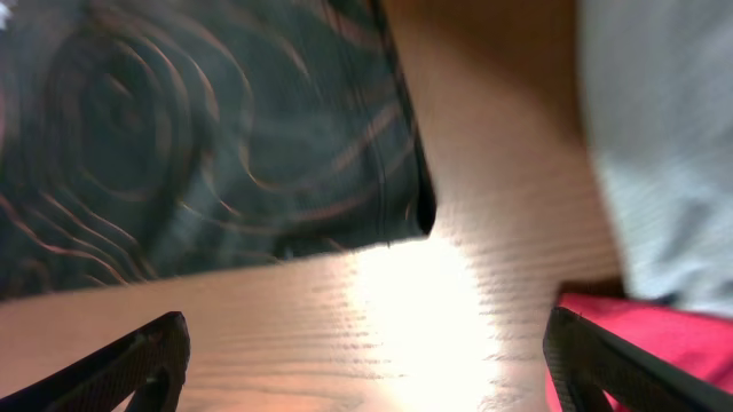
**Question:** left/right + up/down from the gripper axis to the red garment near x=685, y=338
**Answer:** Right by 12.4 cm, then down by 3.4 cm.

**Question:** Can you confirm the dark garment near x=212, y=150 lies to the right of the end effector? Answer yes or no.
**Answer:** No.

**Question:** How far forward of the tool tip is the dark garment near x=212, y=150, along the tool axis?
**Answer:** Around 10.5 cm.

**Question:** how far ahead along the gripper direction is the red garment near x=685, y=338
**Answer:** Around 3.7 cm.

